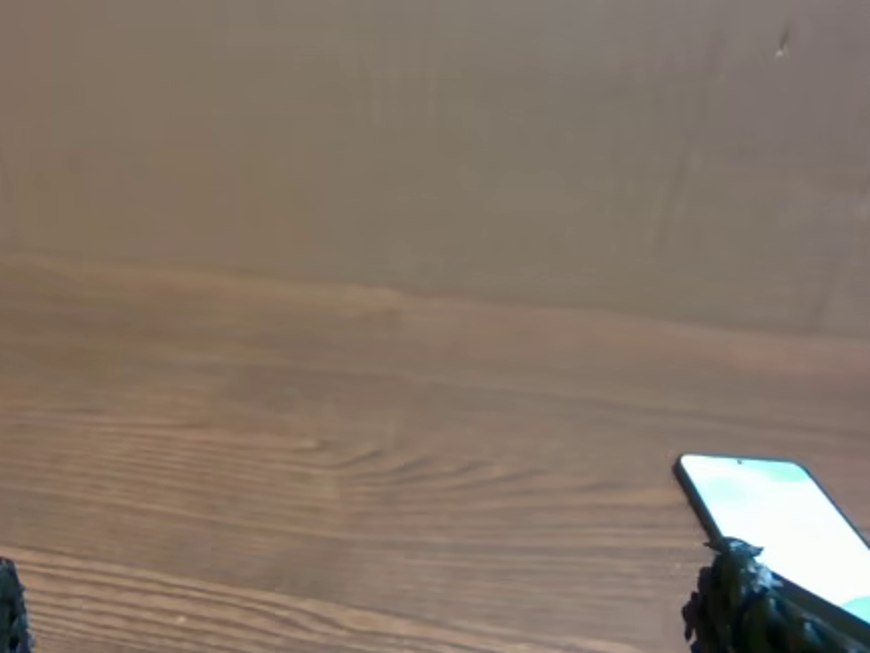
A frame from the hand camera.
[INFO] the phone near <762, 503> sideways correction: 23.5 centimeters to the right.
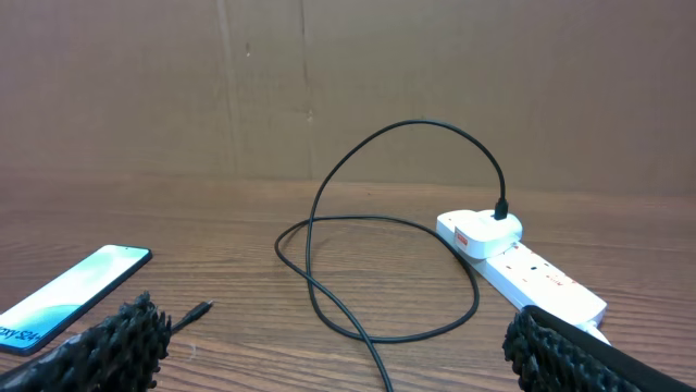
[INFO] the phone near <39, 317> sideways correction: 30.5 centimeters to the left.
